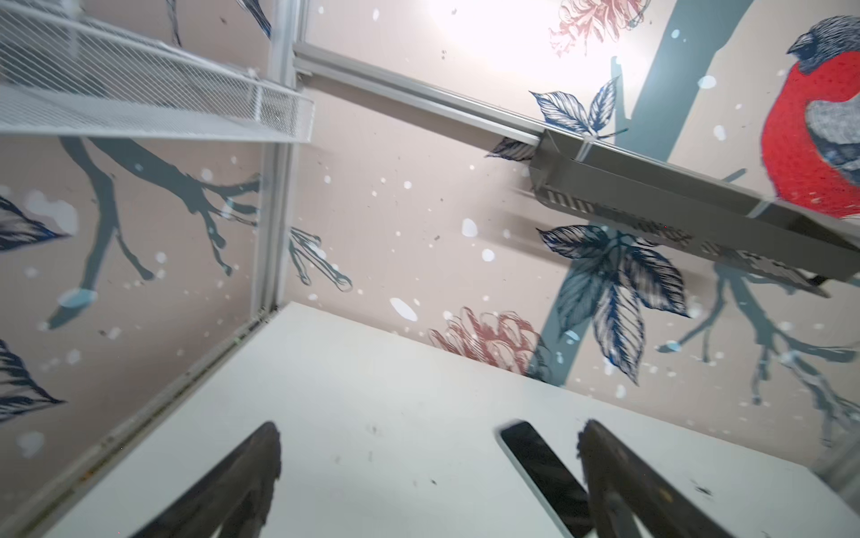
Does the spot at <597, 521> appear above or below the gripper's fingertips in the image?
below
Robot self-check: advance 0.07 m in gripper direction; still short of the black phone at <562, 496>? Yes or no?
yes
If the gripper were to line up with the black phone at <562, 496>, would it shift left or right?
right
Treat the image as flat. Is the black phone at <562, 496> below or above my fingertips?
below
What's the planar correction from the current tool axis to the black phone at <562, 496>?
right: 0.175 m, down: 0.335 m
